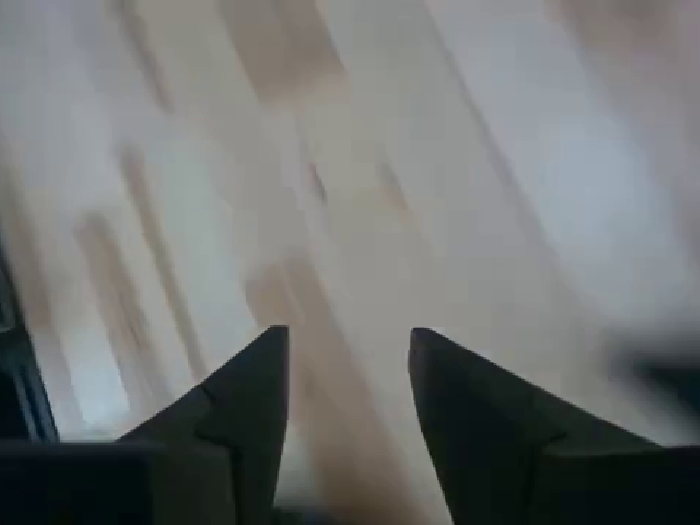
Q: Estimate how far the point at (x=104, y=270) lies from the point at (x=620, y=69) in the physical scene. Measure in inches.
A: I get 10.3 inches.
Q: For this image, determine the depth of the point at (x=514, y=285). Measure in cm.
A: Maybe 20.2 centimetres.
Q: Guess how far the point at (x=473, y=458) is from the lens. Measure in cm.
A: Around 7.7 centimetres.
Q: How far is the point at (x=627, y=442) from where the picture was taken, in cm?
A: Somewhere near 6.1 centimetres.
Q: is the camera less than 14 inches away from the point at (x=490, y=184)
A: Yes
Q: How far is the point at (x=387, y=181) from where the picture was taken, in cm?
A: It's about 21.7 centimetres away.
